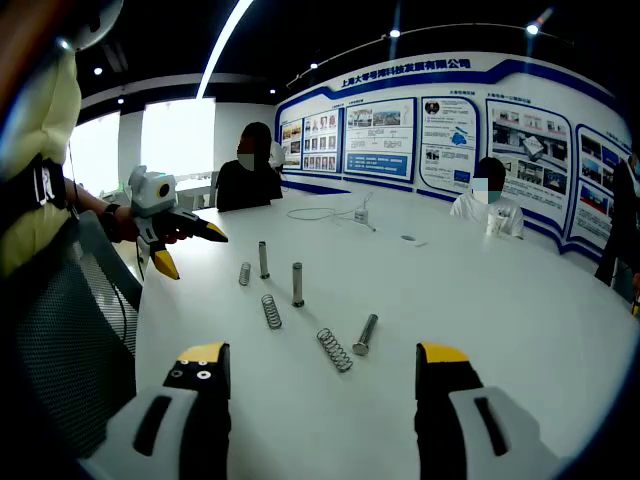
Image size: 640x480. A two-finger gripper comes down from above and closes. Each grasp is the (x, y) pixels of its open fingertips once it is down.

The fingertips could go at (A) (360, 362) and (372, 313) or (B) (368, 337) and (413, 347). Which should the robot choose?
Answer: A

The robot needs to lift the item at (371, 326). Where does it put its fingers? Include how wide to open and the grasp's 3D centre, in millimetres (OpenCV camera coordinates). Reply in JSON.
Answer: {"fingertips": [[352, 331], [380, 338]], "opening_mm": 32, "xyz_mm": [47, 96, 212]}

